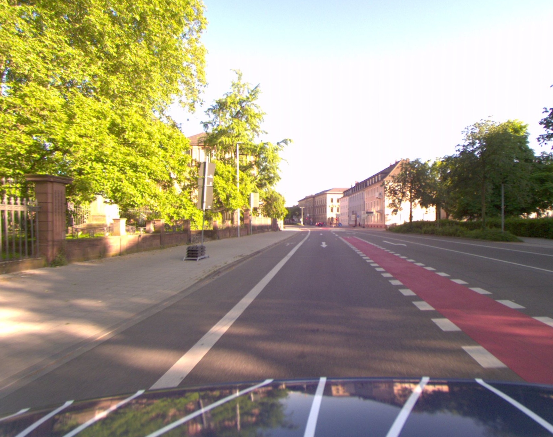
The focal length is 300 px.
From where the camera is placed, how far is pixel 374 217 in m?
69.8

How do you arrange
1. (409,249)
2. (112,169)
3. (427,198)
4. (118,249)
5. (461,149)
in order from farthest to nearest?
1. (427,198)
2. (461,149)
3. (409,249)
4. (118,249)
5. (112,169)

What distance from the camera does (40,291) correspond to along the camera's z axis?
7806 millimetres

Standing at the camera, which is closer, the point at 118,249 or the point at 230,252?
the point at 118,249

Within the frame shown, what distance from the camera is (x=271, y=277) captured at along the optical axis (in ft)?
30.5

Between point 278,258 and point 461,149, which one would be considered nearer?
point 278,258

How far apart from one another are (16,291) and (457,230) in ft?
98.5

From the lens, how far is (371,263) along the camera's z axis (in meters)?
10.8

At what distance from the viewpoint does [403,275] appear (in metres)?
8.35

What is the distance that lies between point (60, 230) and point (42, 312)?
5.00 meters

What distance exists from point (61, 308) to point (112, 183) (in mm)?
5924

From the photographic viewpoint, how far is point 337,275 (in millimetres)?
8868

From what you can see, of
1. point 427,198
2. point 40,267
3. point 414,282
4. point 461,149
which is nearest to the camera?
point 414,282

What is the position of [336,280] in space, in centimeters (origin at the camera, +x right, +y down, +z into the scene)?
(173, 173, 830)

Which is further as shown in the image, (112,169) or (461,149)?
(461,149)

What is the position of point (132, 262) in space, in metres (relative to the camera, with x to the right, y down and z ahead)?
(-5.09, 1.63, 12.08)

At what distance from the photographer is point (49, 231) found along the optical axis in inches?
399

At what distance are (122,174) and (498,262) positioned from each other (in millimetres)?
14427

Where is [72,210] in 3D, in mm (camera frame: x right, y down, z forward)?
(-8102, -308, 13891)

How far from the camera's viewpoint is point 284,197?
165 ft

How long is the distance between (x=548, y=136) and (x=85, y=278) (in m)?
20.7

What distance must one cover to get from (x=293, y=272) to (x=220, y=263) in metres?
3.27

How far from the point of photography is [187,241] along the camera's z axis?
1895cm
